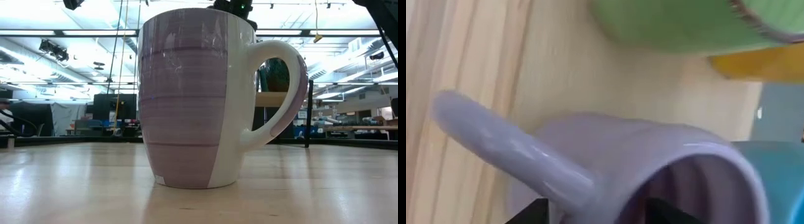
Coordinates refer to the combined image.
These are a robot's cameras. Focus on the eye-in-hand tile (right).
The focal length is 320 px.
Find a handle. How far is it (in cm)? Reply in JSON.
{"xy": [513, 153], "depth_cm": 9.8}
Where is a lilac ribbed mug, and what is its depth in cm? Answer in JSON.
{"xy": [593, 149], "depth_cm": 11.8}
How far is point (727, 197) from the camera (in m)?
0.13
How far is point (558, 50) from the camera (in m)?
0.19
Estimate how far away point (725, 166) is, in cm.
12.0
